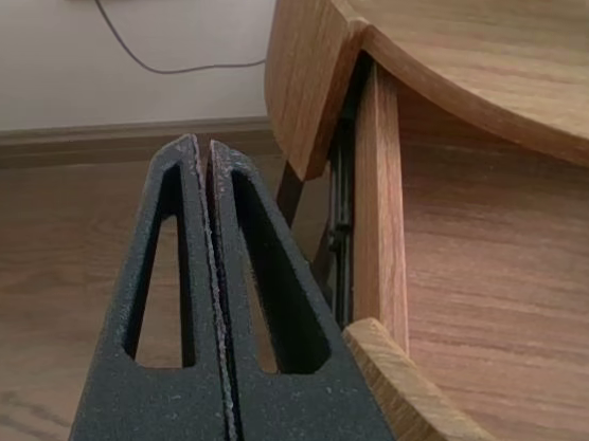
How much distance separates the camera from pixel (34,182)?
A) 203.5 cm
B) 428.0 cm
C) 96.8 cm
C) 96.8 cm
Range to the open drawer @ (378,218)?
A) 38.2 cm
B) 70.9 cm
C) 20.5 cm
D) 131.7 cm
A) 38.2 cm
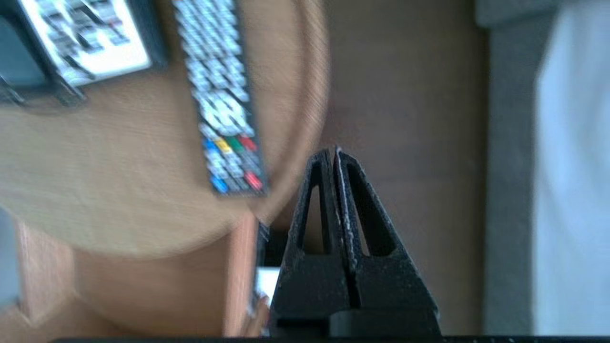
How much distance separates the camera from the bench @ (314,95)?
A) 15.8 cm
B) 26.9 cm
B) 26.9 cm
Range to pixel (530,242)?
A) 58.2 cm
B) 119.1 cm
A) 58.2 cm
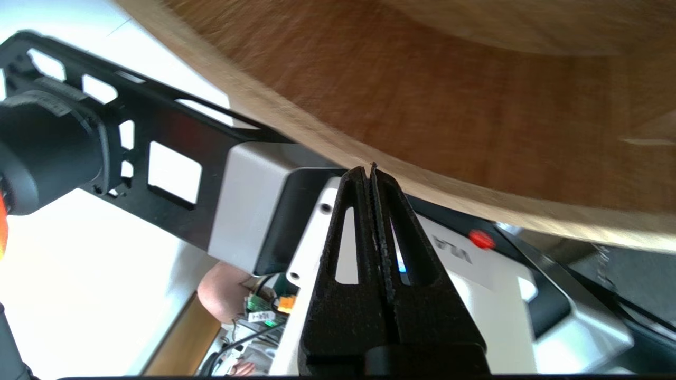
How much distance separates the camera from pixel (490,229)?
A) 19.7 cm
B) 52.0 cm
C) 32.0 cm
C) 32.0 cm
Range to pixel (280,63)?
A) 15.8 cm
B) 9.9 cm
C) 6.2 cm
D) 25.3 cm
A) 15.8 cm
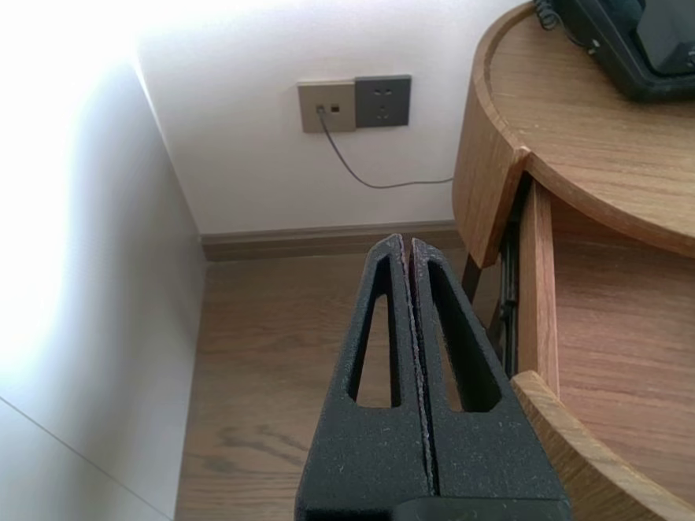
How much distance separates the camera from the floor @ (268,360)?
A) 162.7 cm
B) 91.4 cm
B) 91.4 cm
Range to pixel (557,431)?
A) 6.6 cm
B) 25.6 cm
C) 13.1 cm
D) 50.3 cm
B) 25.6 cm
